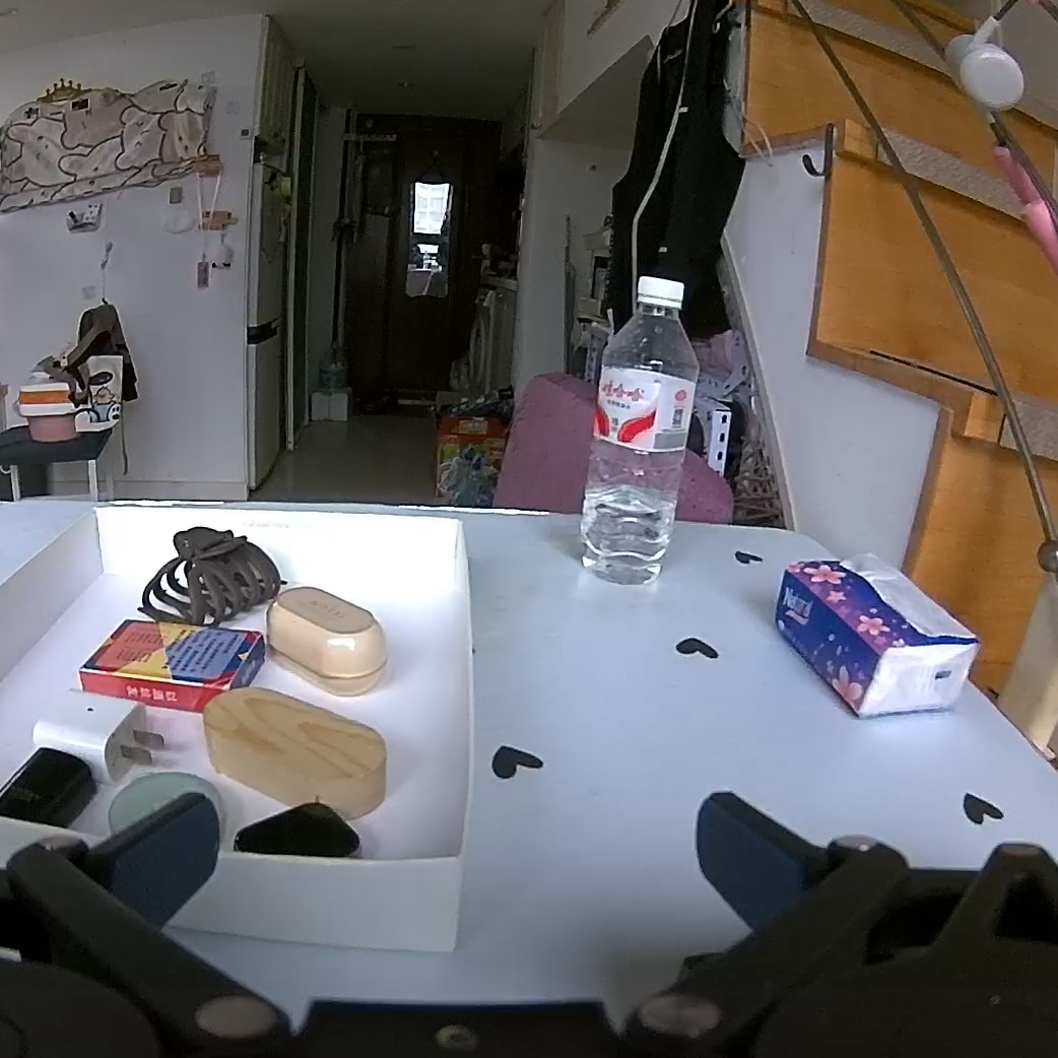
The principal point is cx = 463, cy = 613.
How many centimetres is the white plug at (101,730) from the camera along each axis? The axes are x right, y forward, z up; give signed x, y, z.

(-15.7, 29.5, -5.1)

